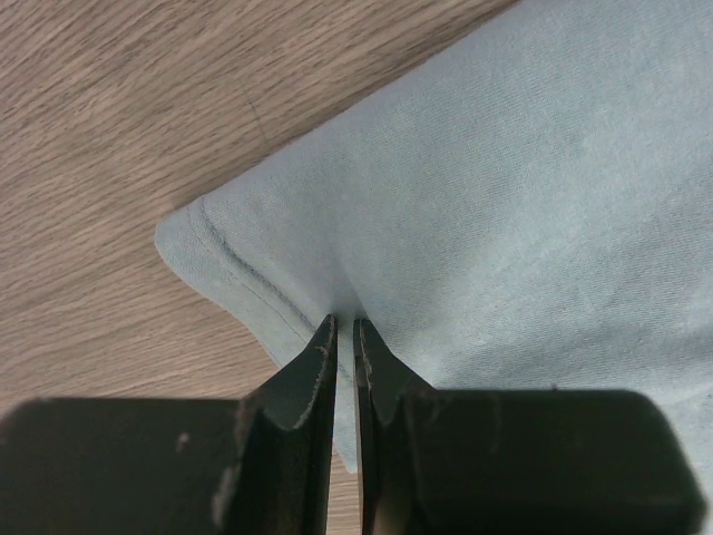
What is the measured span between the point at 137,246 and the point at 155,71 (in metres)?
0.062

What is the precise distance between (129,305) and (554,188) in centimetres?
15.9

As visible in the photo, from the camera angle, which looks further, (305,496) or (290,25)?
(290,25)

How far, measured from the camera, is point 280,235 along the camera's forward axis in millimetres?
140

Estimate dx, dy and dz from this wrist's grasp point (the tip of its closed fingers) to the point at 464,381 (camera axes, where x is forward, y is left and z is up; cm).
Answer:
(0.6, -4.1, -2.2)

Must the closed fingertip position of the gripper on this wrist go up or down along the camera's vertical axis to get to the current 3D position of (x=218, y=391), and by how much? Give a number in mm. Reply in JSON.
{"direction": "down", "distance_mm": 34}

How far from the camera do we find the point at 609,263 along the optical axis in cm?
12.4

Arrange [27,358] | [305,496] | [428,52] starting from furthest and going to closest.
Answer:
[27,358] > [428,52] > [305,496]

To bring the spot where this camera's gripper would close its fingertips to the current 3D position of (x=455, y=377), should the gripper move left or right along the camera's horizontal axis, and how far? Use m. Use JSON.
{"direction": "right", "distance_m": 0.038}

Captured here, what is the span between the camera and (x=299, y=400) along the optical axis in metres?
0.078

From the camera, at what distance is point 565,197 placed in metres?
0.118

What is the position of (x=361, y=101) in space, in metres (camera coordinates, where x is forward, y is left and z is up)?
(0.118, -0.001, 0.045)

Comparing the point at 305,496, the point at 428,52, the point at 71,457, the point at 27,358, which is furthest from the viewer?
the point at 27,358

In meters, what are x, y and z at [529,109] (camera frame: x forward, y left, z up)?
(0.109, -0.043, 0.040)

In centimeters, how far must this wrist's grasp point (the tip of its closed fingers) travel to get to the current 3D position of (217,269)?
4.8

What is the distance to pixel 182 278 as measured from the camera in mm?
154

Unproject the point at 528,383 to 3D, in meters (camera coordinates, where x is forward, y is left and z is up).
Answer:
(0.150, -0.059, -0.039)

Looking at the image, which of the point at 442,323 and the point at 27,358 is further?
the point at 27,358

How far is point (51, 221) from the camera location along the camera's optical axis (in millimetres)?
162

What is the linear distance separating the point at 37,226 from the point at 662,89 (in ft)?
0.672

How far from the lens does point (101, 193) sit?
152 millimetres

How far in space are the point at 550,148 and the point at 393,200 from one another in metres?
0.044

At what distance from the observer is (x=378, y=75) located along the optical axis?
0.116 metres

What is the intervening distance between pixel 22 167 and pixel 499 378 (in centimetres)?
18.4

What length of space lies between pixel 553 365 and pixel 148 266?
0.147m

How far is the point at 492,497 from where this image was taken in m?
0.029
